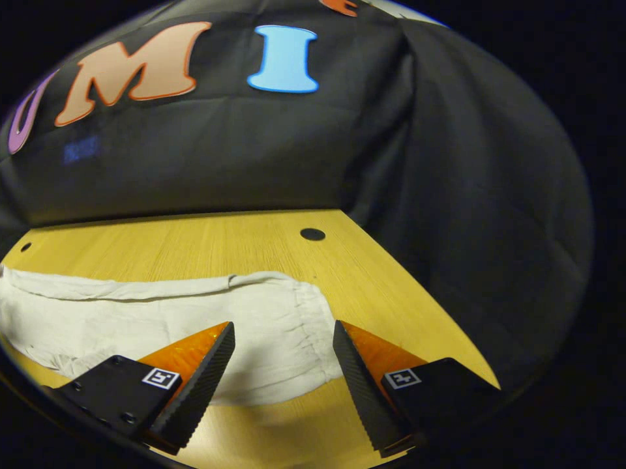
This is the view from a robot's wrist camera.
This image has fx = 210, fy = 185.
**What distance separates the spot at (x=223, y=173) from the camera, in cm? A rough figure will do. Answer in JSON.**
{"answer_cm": 41}

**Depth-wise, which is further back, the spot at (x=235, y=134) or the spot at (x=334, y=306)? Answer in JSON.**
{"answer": "spot at (x=235, y=134)"}

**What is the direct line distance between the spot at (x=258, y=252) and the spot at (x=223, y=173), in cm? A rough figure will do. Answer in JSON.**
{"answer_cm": 22}

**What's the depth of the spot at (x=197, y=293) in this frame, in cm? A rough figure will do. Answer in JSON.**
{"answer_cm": 23}

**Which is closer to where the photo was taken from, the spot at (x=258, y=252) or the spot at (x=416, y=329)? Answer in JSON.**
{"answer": "spot at (x=416, y=329)"}

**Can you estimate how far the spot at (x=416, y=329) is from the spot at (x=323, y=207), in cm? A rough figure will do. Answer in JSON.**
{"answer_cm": 43}

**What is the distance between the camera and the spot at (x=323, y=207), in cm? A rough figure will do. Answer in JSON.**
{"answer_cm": 58}

